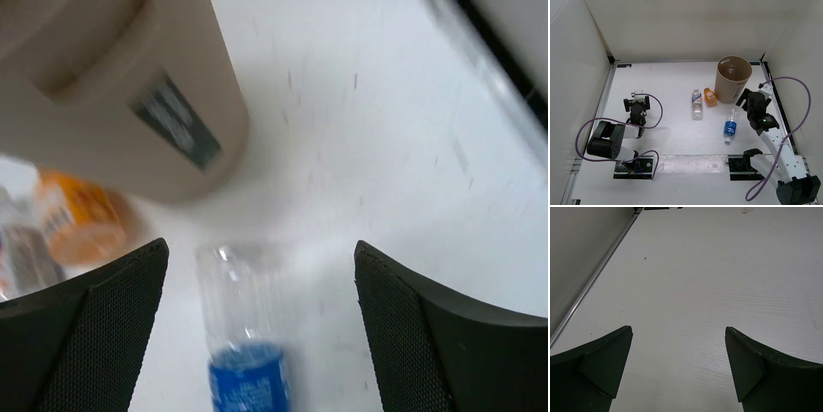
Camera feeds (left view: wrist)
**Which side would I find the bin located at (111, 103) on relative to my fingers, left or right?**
The bin located at (111, 103)? left.

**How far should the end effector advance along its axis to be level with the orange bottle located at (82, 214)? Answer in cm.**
9.6 centimetres.

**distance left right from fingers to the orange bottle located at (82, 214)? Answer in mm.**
Looks like 160 millimetres left.

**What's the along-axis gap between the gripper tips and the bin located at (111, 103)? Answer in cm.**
About 7.2 centimetres.

